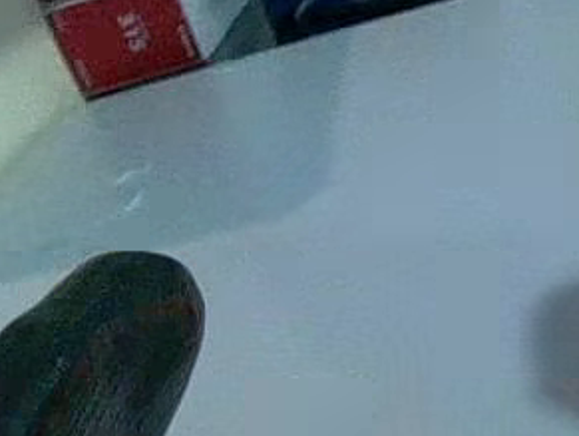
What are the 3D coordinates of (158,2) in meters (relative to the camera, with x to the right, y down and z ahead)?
(-0.133, -0.220, 0.852)

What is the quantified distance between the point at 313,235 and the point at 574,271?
150mm

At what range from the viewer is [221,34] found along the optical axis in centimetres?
92.6

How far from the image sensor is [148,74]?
88.1 cm

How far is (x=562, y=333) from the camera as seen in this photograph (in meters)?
0.290

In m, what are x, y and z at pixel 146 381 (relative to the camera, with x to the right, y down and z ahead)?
(-0.015, 0.018, 0.089)

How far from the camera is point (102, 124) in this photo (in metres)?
0.777

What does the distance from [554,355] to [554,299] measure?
0.034 metres

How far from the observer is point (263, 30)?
95.9cm

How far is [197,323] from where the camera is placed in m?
0.105

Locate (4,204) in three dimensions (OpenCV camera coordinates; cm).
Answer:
(-22.2, -1.1, 66.5)

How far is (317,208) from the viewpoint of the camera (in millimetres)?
457

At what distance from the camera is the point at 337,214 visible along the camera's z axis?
1.456 feet

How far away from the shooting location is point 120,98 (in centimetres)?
82.5
